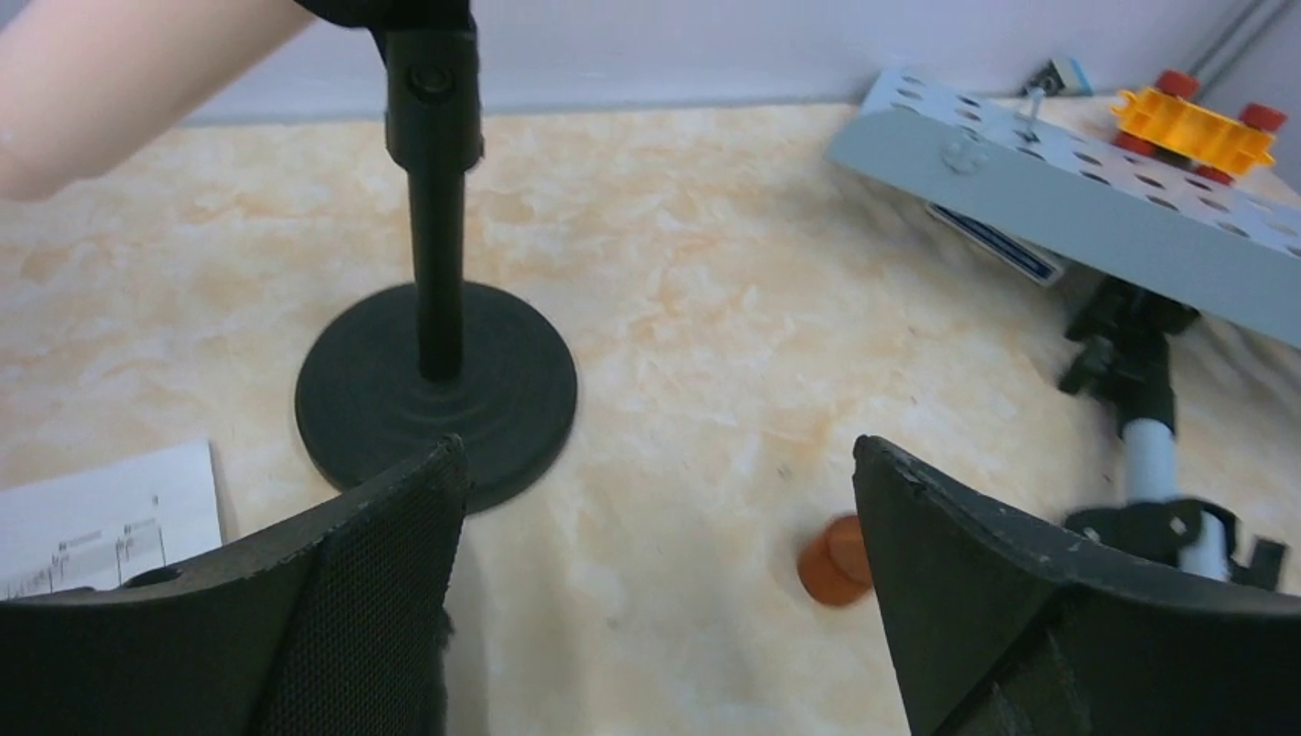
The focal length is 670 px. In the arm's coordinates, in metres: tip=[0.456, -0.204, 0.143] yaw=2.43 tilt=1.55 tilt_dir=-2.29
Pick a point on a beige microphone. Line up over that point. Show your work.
Beige microphone: at (115, 65)
Going straight down, the gripper lands at: (599, 626)
Offset right in the image: about -0.123 m
Offset up in the image: about 0.057 m
Image right, in the arm's axes = (cos(yaw), sin(yaw)) = (cos(2.43), sin(2.43)) = (-0.757, 0.653)
Image up, in the arm's axes = (-sin(yaw), cos(yaw)) = (-0.653, -0.757)
Move = offset right * image right + offset up * image up = -0.123 * (-0.757, 0.653) + 0.057 * (-0.653, -0.757) = (0.056, -0.123) m
Goal = tip + move = (0.456, -0.204) + (0.056, -0.123) = (0.512, -0.327) m
Distance to move = sqrt(0.056^2 + (-0.123)^2) = 0.135 m
Lined up before the move (within 0.02 m)? 0.135 >= 0.02, so no
